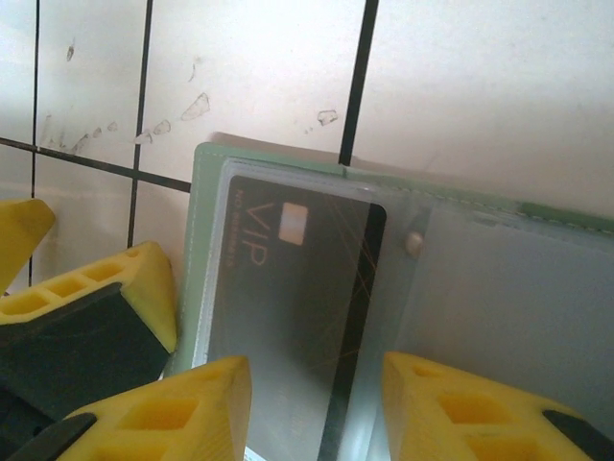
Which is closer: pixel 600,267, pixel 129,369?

pixel 600,267

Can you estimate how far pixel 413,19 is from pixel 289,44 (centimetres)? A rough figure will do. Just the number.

4

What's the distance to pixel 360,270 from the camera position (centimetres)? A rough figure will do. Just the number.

10

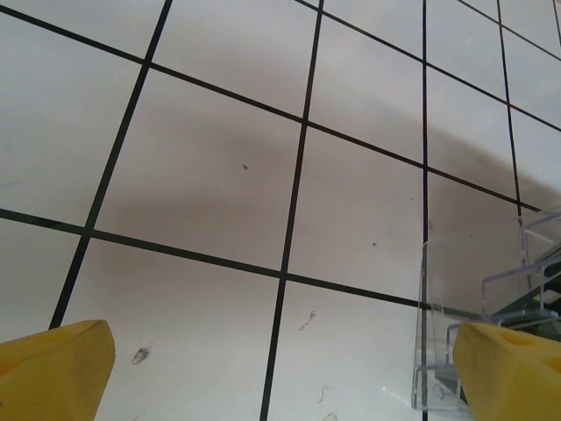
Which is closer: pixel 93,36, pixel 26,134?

pixel 26,134

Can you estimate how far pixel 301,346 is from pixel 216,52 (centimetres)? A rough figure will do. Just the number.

18

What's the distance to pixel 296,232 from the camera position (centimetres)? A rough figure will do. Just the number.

20

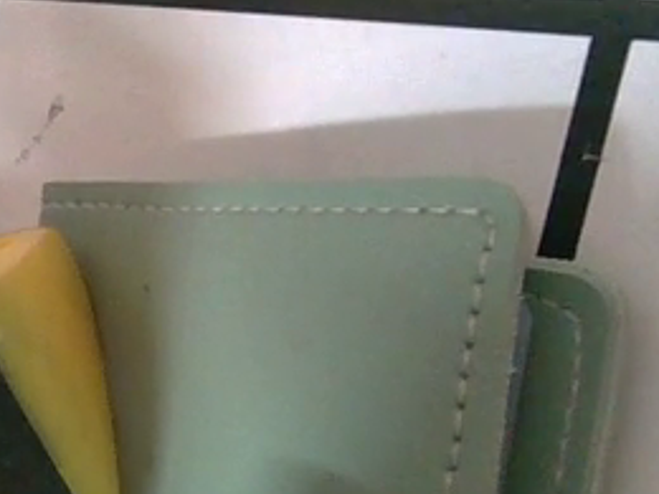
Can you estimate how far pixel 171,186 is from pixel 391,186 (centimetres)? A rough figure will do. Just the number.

3

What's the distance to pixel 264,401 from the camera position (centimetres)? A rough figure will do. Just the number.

10

